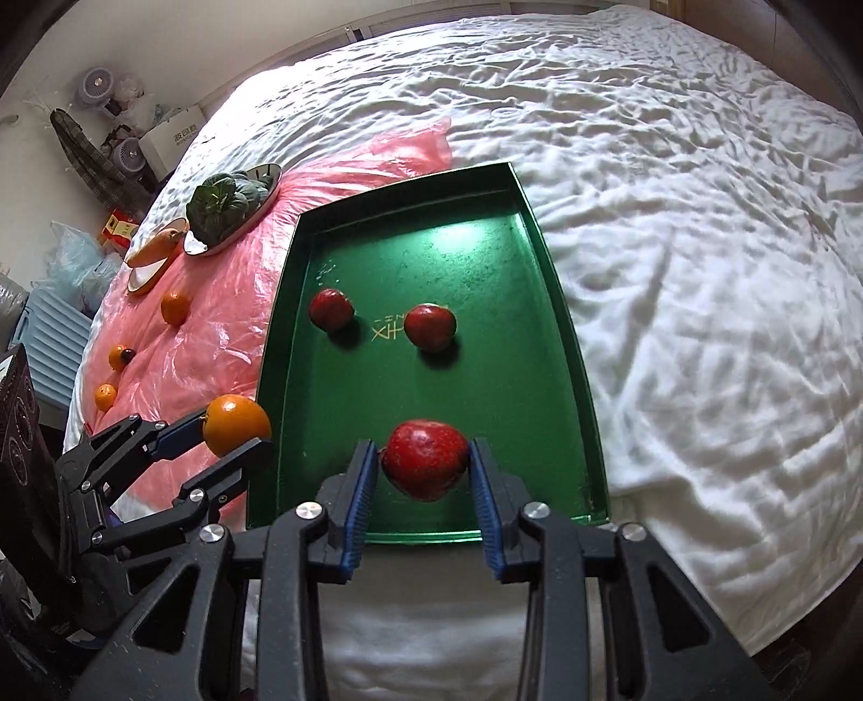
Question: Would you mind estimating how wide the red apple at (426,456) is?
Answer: 2.7 centimetres

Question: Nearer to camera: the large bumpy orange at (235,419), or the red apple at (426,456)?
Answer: The red apple

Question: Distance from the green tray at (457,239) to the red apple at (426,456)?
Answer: 22.0 centimetres

